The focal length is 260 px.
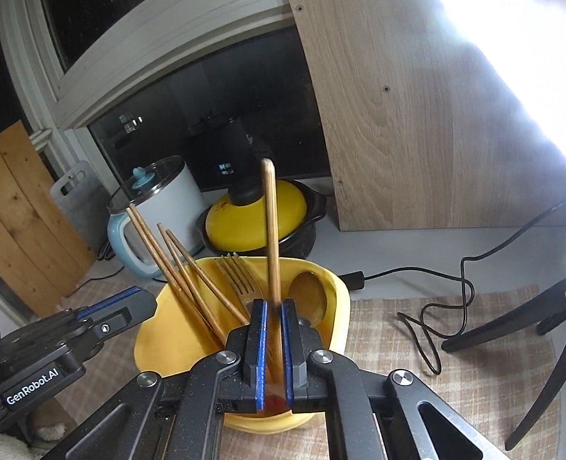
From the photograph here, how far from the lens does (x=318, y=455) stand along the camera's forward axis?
168mm

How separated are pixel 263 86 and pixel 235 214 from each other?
0.236 metres

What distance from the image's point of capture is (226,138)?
479 millimetres

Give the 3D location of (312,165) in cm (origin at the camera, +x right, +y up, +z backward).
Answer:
(5.6, 12.2, -47.8)

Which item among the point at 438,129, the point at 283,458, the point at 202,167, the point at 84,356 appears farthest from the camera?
the point at 202,167

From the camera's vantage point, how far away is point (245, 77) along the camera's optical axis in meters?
0.382

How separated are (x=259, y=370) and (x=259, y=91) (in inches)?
17.01

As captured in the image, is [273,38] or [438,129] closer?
[438,129]

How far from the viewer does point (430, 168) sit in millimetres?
295

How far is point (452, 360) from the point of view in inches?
7.81

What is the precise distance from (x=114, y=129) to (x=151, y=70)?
24.6cm

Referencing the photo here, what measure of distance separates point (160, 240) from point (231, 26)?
354 millimetres

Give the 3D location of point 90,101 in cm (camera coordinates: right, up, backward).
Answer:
(-41.1, 28.6, -38.7)

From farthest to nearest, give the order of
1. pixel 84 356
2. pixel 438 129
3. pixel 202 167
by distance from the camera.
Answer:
pixel 202 167, pixel 438 129, pixel 84 356

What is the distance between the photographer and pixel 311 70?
10.62 inches

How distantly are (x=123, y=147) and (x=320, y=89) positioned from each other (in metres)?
0.524

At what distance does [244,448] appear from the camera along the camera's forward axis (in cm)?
18.6

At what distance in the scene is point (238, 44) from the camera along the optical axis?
340mm

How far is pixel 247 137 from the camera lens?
469 millimetres

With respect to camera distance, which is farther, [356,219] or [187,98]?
[187,98]

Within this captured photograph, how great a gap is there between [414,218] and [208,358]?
35.1 cm

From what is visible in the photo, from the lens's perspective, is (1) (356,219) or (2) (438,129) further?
(1) (356,219)

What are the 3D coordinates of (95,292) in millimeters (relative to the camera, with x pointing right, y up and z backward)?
(-415, -134, -447)
